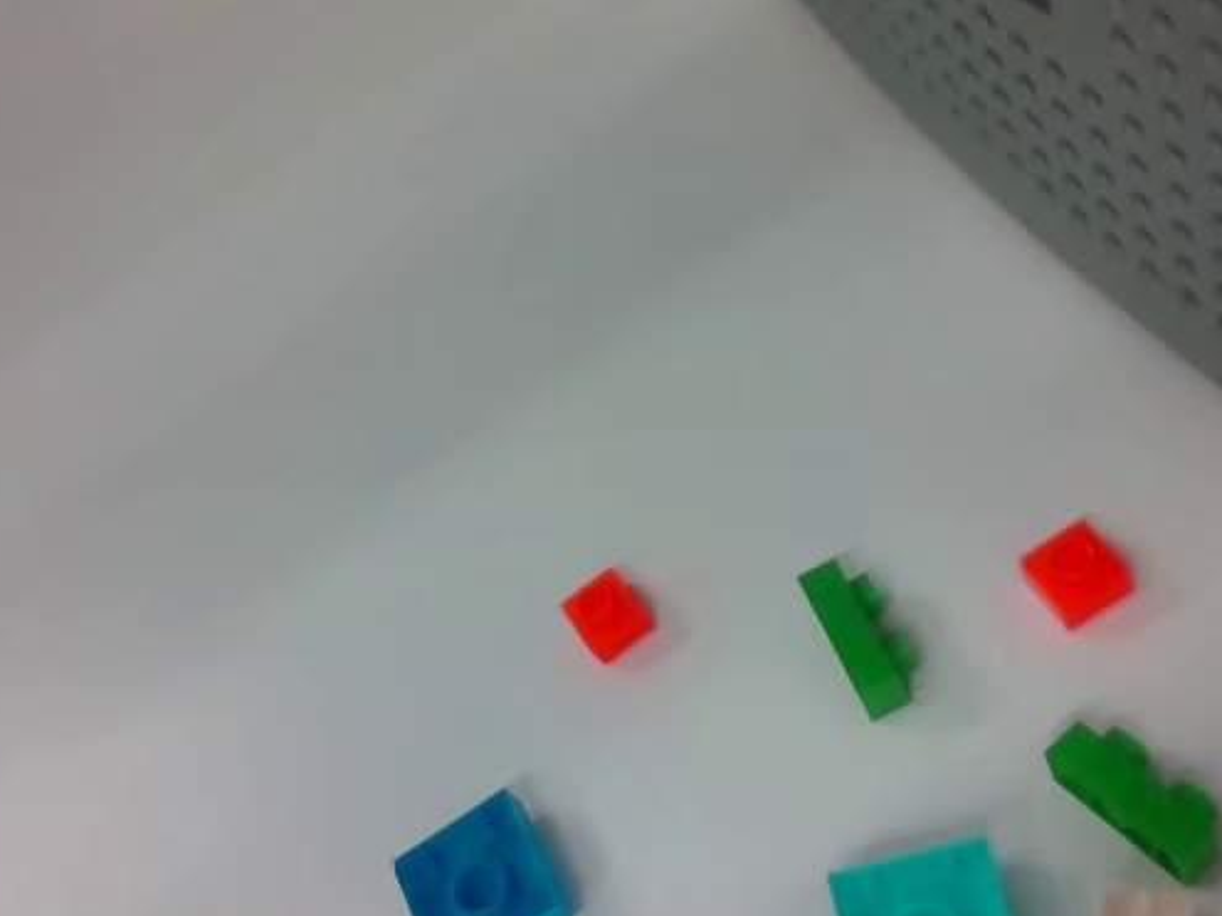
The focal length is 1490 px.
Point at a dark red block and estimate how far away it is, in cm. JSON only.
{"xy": [611, 616], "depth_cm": 34.4}
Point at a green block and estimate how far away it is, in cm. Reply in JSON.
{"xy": [880, 660], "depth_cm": 30.8}
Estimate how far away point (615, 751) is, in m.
0.338
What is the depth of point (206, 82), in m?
0.522
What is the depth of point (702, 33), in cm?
43.2
